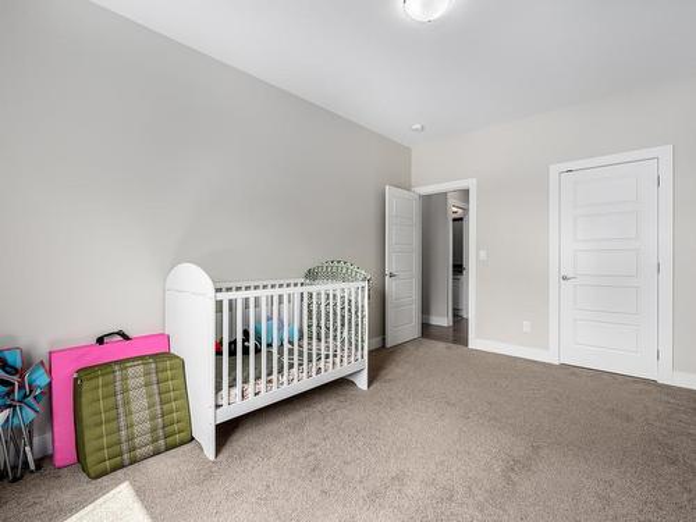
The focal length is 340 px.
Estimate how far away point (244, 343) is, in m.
2.354
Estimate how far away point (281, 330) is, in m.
2.484
